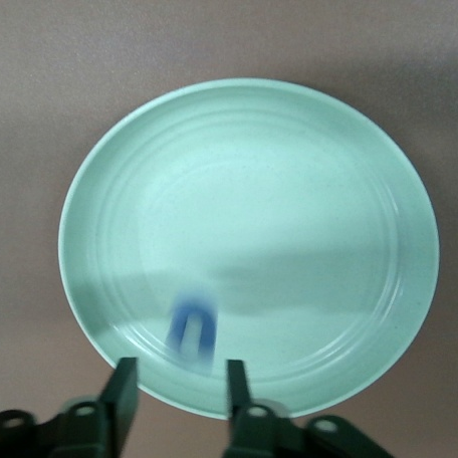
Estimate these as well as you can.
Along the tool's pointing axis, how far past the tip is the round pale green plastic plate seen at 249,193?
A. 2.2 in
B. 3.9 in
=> A
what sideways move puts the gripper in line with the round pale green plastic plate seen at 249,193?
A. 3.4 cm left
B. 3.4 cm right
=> B
